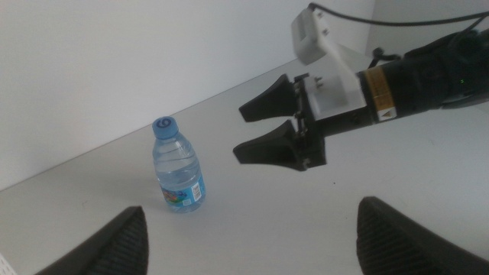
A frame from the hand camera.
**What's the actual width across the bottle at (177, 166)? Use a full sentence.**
The physical width of the bottle at (177, 166) comes out to 6.2 cm.

